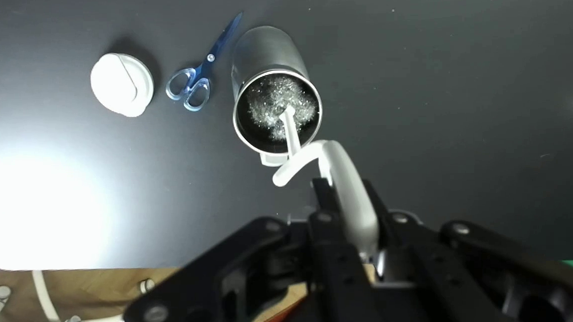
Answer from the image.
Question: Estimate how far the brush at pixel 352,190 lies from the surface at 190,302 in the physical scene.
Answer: 0.080 m

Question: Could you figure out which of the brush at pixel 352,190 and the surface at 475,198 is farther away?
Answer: the surface at 475,198

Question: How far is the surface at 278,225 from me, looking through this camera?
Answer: 0.121 m

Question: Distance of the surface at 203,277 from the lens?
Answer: 0.095 m

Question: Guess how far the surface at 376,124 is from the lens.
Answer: 0.619 m

